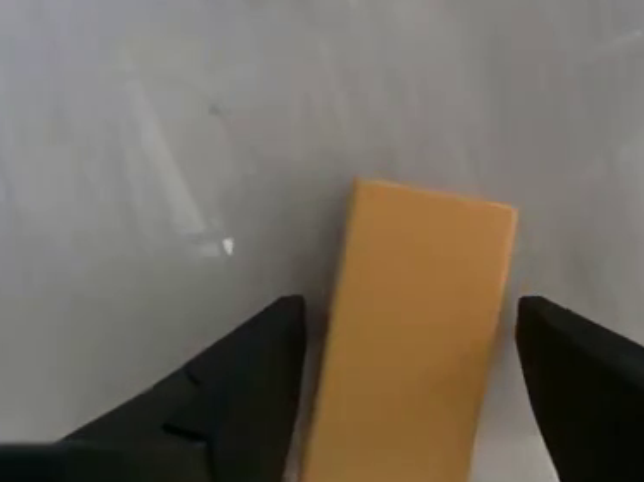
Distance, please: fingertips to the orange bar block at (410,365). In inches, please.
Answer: 0.7 inches
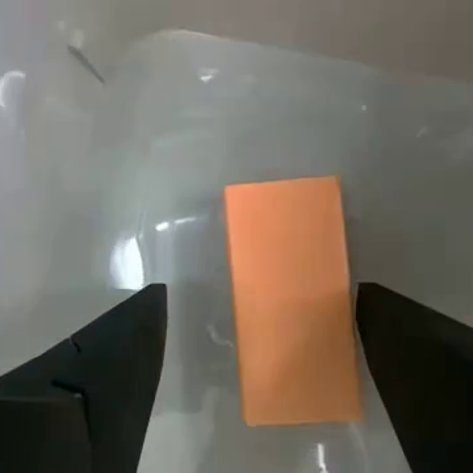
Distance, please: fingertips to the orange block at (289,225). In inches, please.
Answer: 0.9 inches
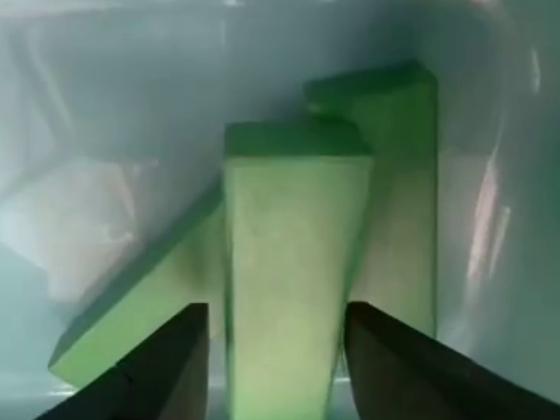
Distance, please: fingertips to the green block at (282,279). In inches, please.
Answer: 0.6 inches
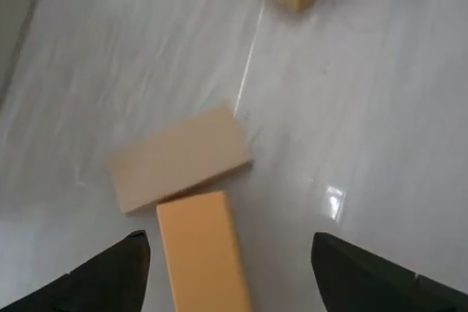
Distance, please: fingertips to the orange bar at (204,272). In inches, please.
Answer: 1.2 inches
